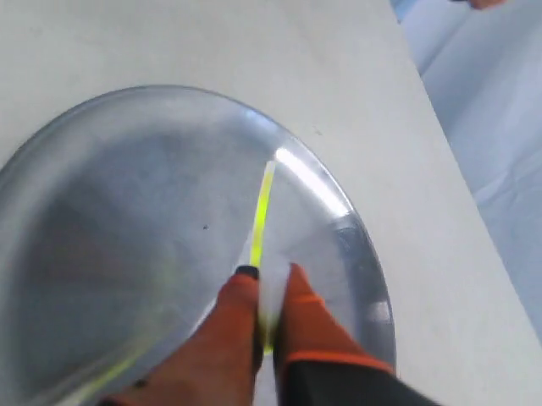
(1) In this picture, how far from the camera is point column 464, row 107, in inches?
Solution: From the viewpoint of this photo, point column 464, row 107 is 25 in away.
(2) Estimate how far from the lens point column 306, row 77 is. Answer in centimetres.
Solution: In camera coordinates, point column 306, row 77 has a depth of 39 cm.
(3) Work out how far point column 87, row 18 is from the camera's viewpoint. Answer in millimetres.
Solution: The camera is separated from point column 87, row 18 by 271 mm.
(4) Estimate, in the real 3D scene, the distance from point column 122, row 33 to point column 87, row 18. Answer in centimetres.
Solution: The segment joining point column 122, row 33 and point column 87, row 18 has a length of 2 cm.
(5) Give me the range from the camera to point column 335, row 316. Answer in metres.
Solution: The estimated depth of point column 335, row 316 from the camera is 0.28 m.
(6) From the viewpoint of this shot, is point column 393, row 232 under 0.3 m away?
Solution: No
